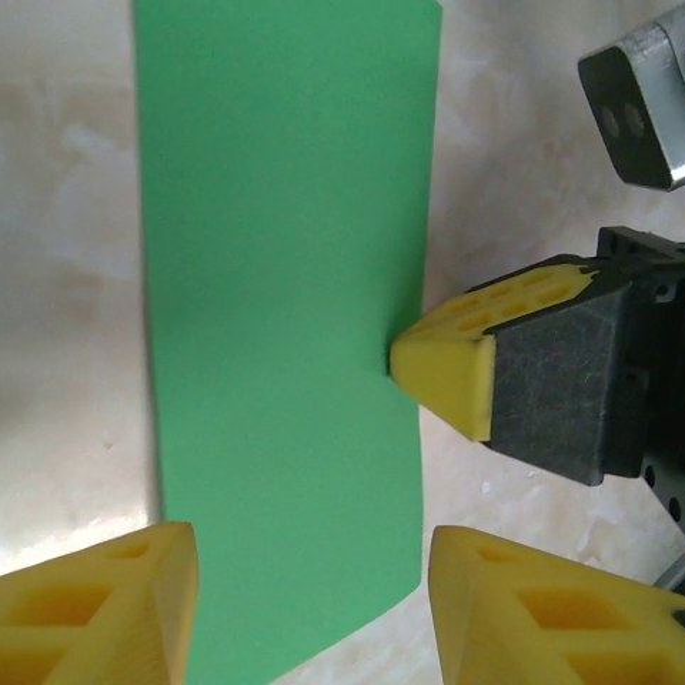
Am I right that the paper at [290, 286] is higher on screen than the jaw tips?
yes
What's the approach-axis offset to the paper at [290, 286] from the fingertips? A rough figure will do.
about 0.08 meters
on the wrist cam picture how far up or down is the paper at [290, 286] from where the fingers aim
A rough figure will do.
up 0.02 meters
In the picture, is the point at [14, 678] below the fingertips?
yes
